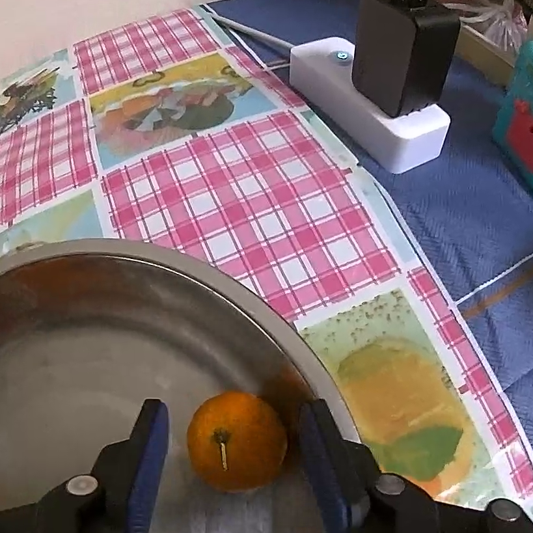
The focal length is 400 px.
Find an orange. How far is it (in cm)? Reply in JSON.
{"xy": [235, 435], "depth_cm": 13.0}
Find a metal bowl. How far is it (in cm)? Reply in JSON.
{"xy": [36, 367], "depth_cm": 17.8}
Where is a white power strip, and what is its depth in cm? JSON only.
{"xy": [401, 144], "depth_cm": 19.3}
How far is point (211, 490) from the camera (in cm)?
15.0
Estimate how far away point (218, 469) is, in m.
0.129
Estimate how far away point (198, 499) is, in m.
0.149
